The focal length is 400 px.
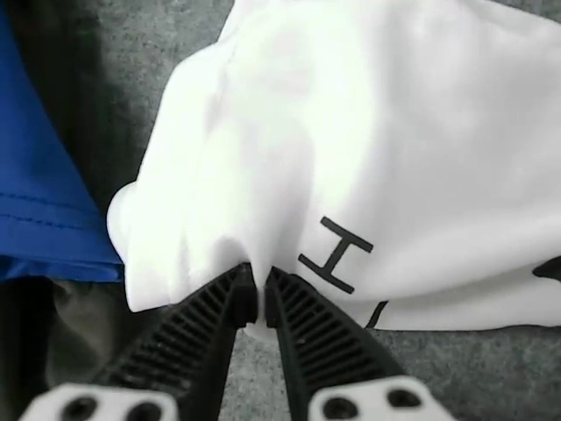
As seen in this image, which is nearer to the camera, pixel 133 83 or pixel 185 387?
pixel 185 387

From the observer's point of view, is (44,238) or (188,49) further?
(188,49)

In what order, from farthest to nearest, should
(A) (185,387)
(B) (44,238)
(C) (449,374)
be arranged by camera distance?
(C) (449,374), (B) (44,238), (A) (185,387)

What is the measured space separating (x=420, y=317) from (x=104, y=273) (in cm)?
10.5

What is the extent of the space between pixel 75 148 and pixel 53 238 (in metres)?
0.056

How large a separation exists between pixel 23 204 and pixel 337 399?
0.100 metres

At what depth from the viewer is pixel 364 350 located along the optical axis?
0.089m

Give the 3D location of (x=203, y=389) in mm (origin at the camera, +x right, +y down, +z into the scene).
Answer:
(-14, 39, 85)

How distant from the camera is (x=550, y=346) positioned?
133 mm

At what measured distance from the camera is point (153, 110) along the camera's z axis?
0.157 metres

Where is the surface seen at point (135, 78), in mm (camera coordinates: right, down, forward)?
(-54, -51, 159)

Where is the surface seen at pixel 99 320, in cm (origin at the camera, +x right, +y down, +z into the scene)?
(-5.8, 3.8, 13.5)

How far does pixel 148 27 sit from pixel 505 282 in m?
0.157

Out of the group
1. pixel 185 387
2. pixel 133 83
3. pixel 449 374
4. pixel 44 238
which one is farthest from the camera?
pixel 133 83

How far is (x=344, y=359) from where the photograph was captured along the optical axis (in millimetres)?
88

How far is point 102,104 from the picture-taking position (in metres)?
0.161

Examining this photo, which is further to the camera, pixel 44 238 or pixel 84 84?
pixel 84 84

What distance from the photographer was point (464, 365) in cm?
13.7

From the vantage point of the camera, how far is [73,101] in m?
0.153

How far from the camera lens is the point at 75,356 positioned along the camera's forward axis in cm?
13.7

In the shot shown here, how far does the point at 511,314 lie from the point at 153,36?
162 mm

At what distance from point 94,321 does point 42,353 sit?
26 mm

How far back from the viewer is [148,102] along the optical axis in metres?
0.158
